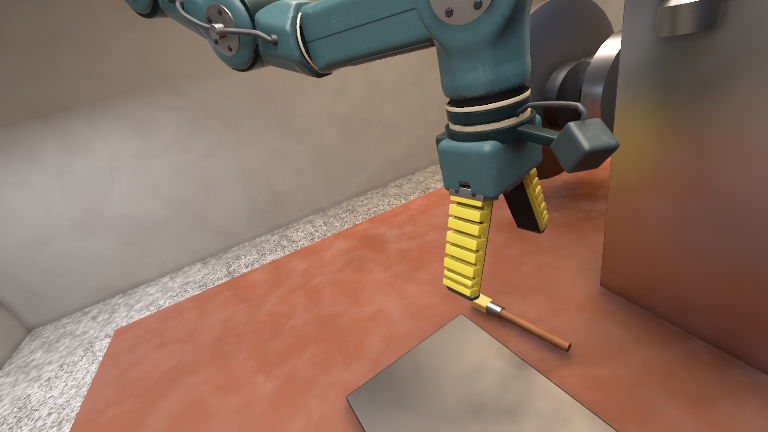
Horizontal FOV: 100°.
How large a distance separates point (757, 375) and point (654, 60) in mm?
274

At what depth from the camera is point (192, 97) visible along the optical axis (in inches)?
82.63

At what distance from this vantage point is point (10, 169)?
186.0 cm

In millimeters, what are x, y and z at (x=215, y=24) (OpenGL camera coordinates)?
(-186, 211, -358)

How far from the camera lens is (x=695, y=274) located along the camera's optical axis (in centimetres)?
28.7

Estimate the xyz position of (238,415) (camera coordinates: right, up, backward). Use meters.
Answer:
(-0.159, -0.218, -0.355)

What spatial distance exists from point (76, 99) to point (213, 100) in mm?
709

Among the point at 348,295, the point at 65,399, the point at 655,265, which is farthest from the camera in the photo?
the point at 65,399

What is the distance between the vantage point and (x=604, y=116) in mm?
453

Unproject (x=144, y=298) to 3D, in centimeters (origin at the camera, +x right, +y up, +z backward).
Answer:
(-161.3, -55.6, -218.4)

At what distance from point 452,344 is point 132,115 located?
2.441m

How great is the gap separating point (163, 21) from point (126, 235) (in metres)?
1.389

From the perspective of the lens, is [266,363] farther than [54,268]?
No

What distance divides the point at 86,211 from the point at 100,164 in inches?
12.81

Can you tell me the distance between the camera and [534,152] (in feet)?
0.882

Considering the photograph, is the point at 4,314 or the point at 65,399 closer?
the point at 65,399

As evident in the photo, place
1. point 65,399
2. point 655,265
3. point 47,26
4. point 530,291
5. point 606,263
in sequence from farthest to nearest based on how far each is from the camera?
point 47,26
point 65,399
point 530,291
point 606,263
point 655,265

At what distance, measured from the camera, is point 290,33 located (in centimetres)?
33.8

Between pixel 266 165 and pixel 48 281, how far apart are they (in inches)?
61.67

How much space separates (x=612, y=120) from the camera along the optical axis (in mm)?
457

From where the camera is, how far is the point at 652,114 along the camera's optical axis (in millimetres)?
268

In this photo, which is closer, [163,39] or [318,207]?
[163,39]

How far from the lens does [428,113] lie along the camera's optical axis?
2838 mm
